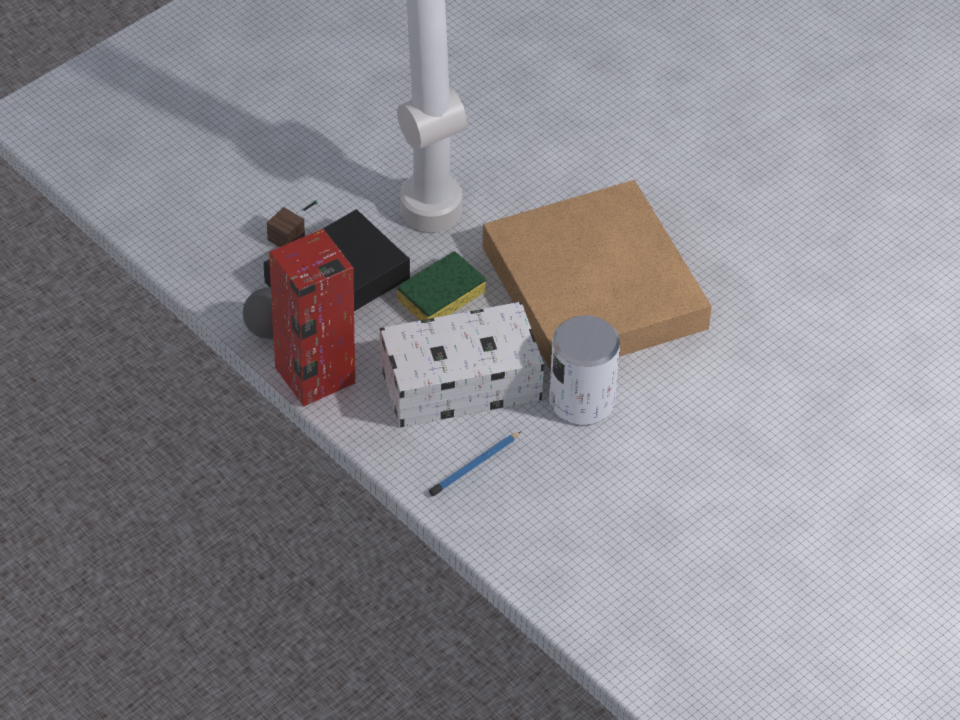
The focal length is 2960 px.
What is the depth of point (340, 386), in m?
3.32
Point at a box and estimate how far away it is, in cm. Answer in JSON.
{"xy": [597, 269], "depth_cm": 339.6}
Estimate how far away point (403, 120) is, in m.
3.38
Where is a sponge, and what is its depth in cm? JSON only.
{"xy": [441, 288], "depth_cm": 339.4}
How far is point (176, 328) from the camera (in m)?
4.41
